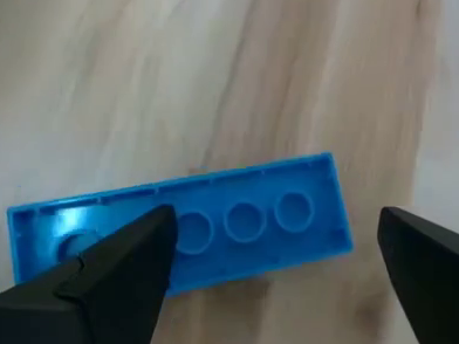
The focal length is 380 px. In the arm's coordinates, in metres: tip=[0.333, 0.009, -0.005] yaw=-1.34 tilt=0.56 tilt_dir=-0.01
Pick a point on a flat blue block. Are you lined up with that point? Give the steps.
Flat blue block: pixel (183, 225)
Going straight down, the gripper lands at: (283, 224)
Offset right in the image ≈ -0.028 m
Offset up in the image ≈ -0.001 m
Image right, in the arm's axes = (cos(yaw), sin(yaw)) = (cos(-1.34), sin(-1.34)) = (0.229, -0.973)
Image up, in the arm's axes = (-sin(yaw), cos(yaw)) = (0.973, 0.229)
Move = offset right × image right + offset up × image up = -0.028 × (0.229, -0.973) + (-0.001) × (0.973, 0.229) = (-0.007, 0.027) m
Goal = tip + move = (0.333, 0.009) + (-0.007, 0.027) = (0.326, 0.036) m
Length of the move = √((-0.007)² + 0.027²) = 0.028 m
Lined up (within 0.02 m)? 0.028 ≥ 0.02, so no
